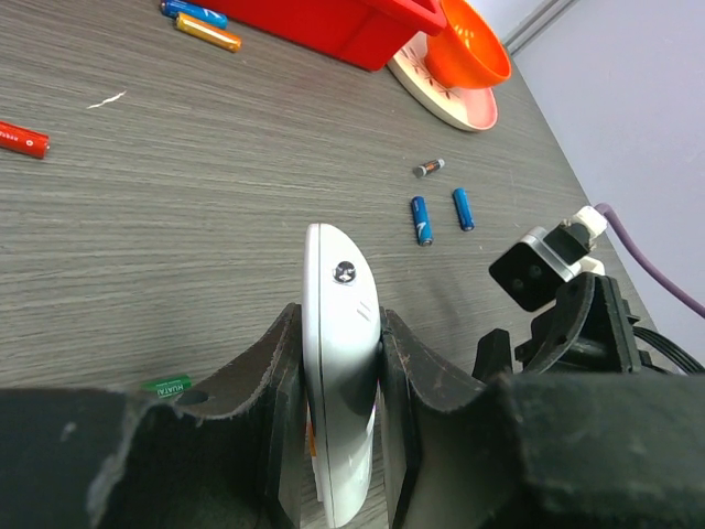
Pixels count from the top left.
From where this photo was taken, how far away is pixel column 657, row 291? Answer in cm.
62.0

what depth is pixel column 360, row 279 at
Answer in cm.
10.5

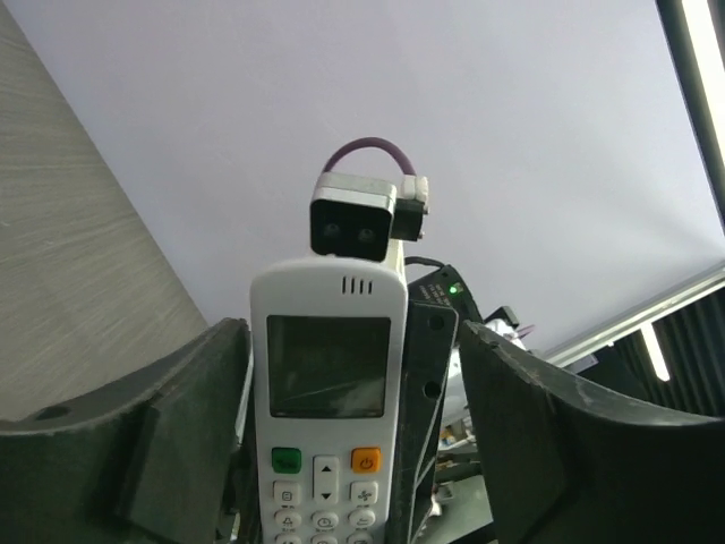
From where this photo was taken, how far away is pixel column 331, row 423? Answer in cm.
14.8

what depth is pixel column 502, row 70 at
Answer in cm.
72.8

